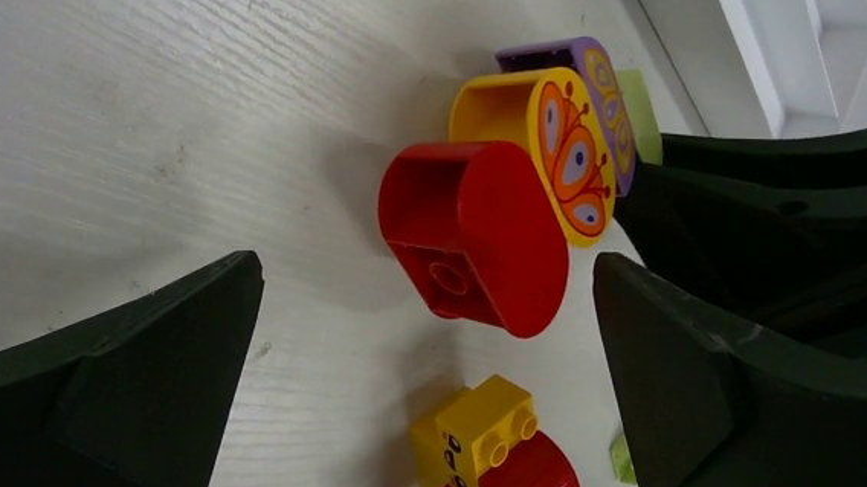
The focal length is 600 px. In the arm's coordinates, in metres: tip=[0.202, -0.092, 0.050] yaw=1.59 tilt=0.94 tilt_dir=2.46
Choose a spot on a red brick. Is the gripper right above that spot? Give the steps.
Red brick: pixel (477, 238)
Spot straight below the gripper: (327, 215)
Error right in the image: about 0.016 m
Error up in the image: about 0.001 m
Image right, in the arm's axes = (cos(yaw), sin(yaw)) = (cos(1.59), sin(1.59)) = (-0.019, 1.000)
Image up, in the arm's axes = (-sin(yaw), cos(yaw)) = (-1.000, -0.019)
Move = error right * image right + error up * image up = 0.016 * (-0.019, 1.000) + 0.001 * (-1.000, -0.019) = (-0.001, 0.016) m
Goal = tip + move = (0.202, -0.092) + (-0.001, 0.016) = (0.201, -0.076) m
Length of the move = sqrt((-0.001)^2 + 0.016^2) = 0.016 m
Lined up (within 0.02 m)? 0.016 < 0.02, so yes
